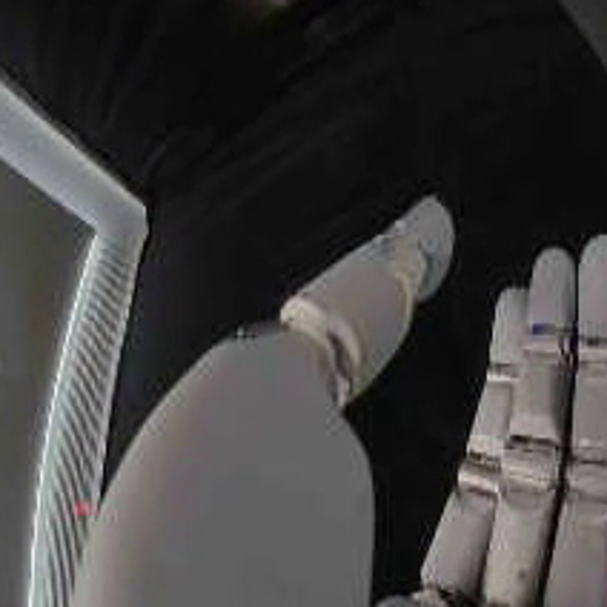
Any idea how far the spot at pixel column 270, row 216 is from the spot at pixel column 81, row 367?
A: 0.8m
B: 0.6m
Answer: A: 0.8m
ok so the spot at pixel column 81, row 367 and the spot at pixel column 568, row 95, which one is further away from the camera in this shot
A: the spot at pixel column 568, row 95
B: the spot at pixel column 81, row 367
Answer: B: the spot at pixel column 81, row 367
Need depth of the spot at pixel column 98, row 422 from the camera.
A: 1.3m
B: 0.8m
Answer: A: 1.3m
What's the depth of the spot at pixel column 50, row 425 in this frame?
A: 1.2m
B: 0.6m
C: 2.5m
D: 5.2m
Answer: A: 1.2m
Please determine how far apart the spot at pixel column 568, row 95 and the spot at pixel column 219, row 130 are.
A: 2.0m
B: 3.5m
C: 1.1m
D: 0.6m
Answer: C: 1.1m
Compare the depth of the spot at pixel column 270, row 216 and the spot at pixel column 219, row 130. Which is farther?
A: the spot at pixel column 270, row 216
B: the spot at pixel column 219, row 130
Answer: B: the spot at pixel column 219, row 130
how far away is the spot at pixel column 98, row 422 from the spot at pixel column 50, row 425
A: 0.3m
B: 0.2m
Answer: B: 0.2m
camera to the spot at pixel column 184, row 104 distance pls
A: 1.3m
B: 0.6m
C: 0.9m
Answer: A: 1.3m
